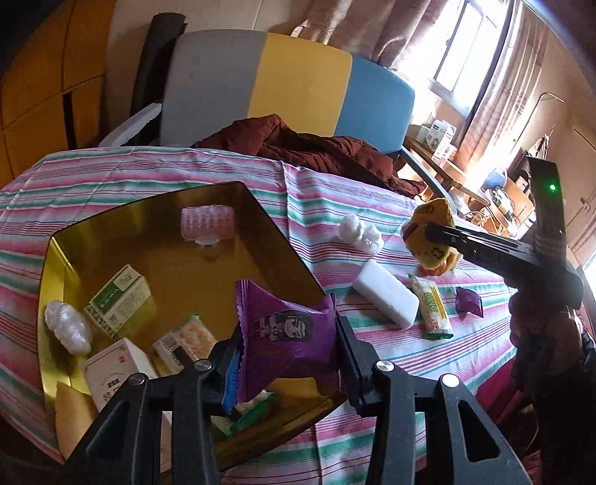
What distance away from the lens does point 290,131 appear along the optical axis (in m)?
0.560

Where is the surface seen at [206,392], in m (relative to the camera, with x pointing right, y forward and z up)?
(-0.029, 0.065, -0.045)

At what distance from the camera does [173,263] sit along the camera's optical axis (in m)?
0.243

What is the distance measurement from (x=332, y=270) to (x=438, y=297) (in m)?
0.175

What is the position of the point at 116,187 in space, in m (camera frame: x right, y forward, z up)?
(-0.309, 0.297, 0.129)

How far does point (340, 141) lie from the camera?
57.8 centimetres

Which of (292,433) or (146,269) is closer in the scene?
(292,433)

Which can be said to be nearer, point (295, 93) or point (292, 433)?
point (292, 433)

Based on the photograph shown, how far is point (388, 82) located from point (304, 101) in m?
0.424

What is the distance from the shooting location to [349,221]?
31.4 centimetres

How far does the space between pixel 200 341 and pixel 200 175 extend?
29.9cm

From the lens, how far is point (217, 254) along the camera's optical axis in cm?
26.7

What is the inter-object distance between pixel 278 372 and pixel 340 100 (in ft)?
3.351

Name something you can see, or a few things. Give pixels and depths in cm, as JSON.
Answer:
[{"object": "small purple packet", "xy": [469, 302], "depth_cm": 31.8}, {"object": "gold box", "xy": [157, 209], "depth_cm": 24.5}, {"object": "white wad", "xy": [360, 231], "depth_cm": 31.4}, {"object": "purple snack packet", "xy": [283, 332], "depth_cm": 9.9}, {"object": "cracker pack", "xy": [186, 340], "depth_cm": 17.2}, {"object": "white block", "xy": [386, 295], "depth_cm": 26.8}]

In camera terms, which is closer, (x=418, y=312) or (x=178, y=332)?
(x=178, y=332)

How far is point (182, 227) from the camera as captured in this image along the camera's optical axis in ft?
0.798

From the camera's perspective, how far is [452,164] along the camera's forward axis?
46.51 inches

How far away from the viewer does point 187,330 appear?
17.8 centimetres
